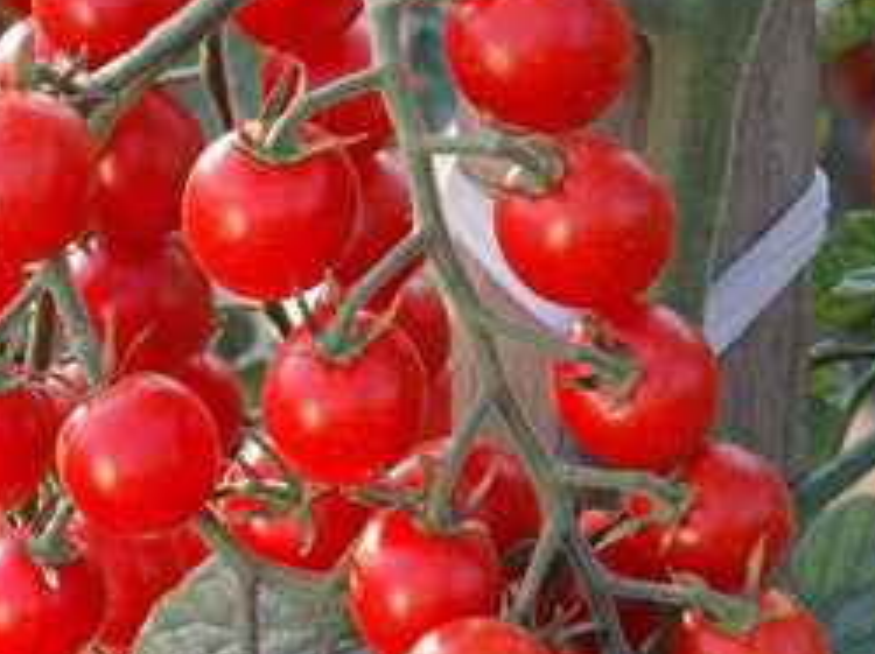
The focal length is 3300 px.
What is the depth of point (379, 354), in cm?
50.2
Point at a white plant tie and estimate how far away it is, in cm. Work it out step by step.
Pixel: (726, 285)
Endpoints: (453, 236), (803, 267)
Size in pixels = √((803 - 453)² + (267 - 236)²) = 351 px
Actual size ≈ 6.3 cm
Distance = focal length · actual size / size in pixels = 3300 · 6.3 / 351 = 59.2 cm
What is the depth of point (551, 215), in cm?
49.6
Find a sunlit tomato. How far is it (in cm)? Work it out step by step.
Pixel: (540, 43)
Endpoints: (456, 82), (624, 8)
Size in pixels = √((624 - 456)² + (82 - 8)²) = 184 px
Actual size ≈ 2.8 cm
Distance = focal length · actual size / size in pixels = 3300 · 2.8 / 184 = 50.2 cm
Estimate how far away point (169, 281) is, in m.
0.532
